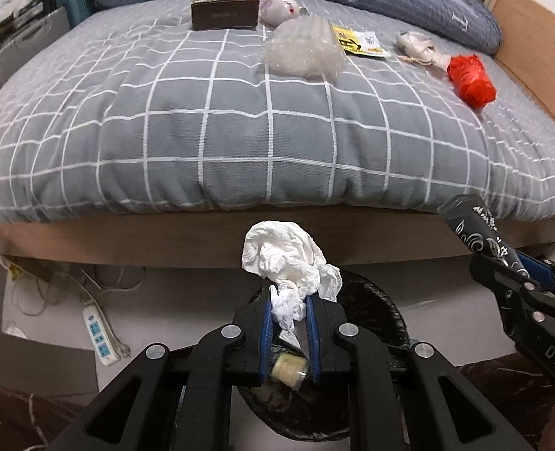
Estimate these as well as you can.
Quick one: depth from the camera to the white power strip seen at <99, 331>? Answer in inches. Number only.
18.9
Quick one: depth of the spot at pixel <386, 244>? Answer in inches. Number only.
12.8
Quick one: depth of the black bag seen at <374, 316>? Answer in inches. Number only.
15.4
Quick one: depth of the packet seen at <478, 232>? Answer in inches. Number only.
4.6
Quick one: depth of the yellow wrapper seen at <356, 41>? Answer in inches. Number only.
10.5
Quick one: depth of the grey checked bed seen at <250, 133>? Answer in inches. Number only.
6.4
